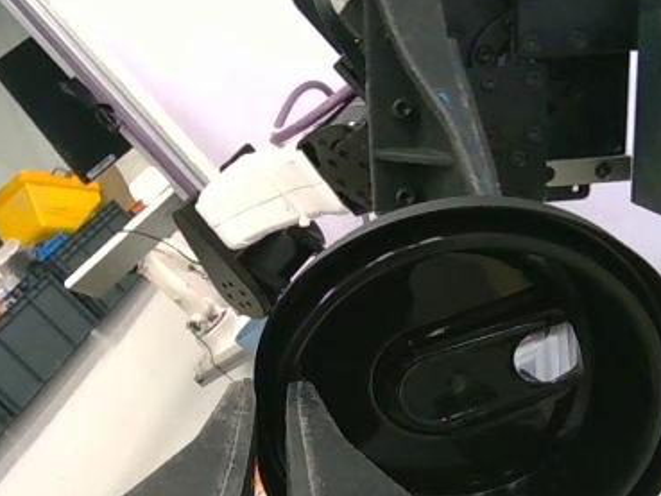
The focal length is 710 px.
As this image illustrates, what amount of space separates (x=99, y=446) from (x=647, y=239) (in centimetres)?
242.4

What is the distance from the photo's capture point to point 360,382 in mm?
151

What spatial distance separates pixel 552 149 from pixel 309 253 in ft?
1.22

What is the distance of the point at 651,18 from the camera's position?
228 mm

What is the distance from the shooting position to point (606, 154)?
0.857ft

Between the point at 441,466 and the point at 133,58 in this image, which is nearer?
the point at 441,466

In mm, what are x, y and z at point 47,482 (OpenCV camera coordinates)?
(-1077, 892, 2542)

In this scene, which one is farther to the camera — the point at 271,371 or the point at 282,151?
the point at 282,151

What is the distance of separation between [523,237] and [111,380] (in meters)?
2.96

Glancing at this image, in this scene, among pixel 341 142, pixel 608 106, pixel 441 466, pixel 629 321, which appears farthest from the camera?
pixel 341 142

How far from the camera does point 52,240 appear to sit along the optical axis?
3.25 m

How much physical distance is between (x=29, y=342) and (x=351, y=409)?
303.6 centimetres

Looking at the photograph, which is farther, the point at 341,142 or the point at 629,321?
the point at 341,142

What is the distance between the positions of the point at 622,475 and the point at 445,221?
0.07m

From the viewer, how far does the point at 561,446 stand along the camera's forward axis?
0.541ft

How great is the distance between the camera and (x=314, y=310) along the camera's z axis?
0.14 meters

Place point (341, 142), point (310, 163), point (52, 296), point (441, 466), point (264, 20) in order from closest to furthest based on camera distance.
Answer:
point (441, 466) < point (341, 142) < point (310, 163) < point (264, 20) < point (52, 296)

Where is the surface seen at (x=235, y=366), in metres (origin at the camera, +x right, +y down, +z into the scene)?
(-0.224, 0.279, 1.632)

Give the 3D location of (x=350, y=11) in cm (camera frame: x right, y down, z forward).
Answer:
(0.8, -10.4, 32.2)

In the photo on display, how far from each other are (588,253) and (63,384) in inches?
115.43

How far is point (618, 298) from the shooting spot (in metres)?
0.14

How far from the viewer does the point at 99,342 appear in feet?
9.84

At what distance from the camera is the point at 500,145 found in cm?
25.5
